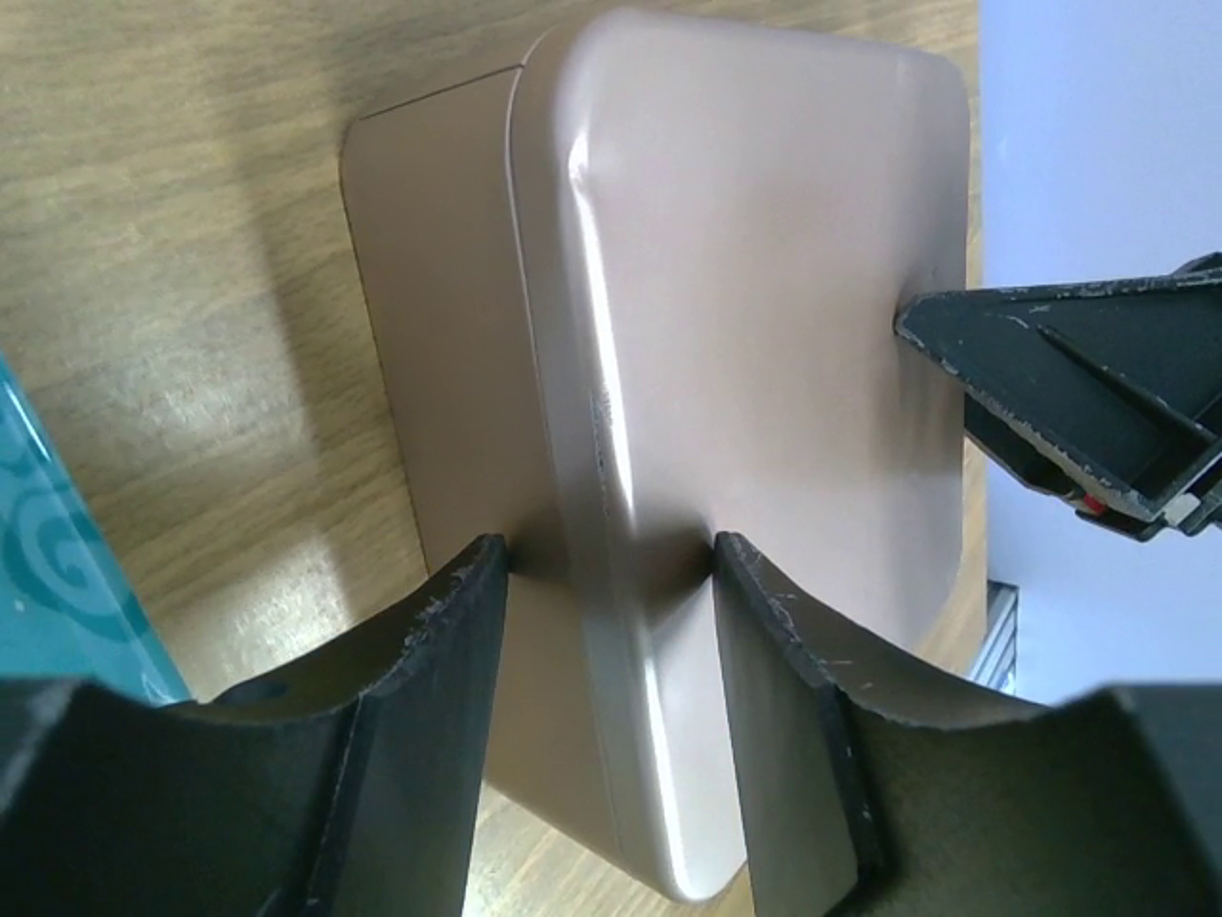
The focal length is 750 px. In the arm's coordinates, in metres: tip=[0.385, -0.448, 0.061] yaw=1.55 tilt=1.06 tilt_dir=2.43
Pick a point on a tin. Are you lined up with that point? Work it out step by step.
Tin: pixel (764, 287)
Going straight down, the gripper lands at: (608, 552)
Offset right in the picture ≈ 0.032 m
Offset up in the picture ≈ 0.053 m
Picture right, in the arm's axes = (cos(yaw), sin(yaw)) = (cos(1.55), sin(1.55)) = (0.021, 1.000)
Picture up, in the arm's axes = (-sin(yaw), cos(yaw)) = (-1.000, 0.021)
Move = offset right × picture right + offset up × picture up = 0.032 × (0.021, 1.000) + 0.053 × (-1.000, 0.021) = (-0.052, 0.033) m
Target = tip + move = (0.385, -0.448) + (-0.052, 0.033) = (0.333, -0.415) m
Length of the move = √((-0.052)² + 0.033²) = 0.062 m
Lined up (within 0.02 m)? 0.062 ≥ 0.02, so no
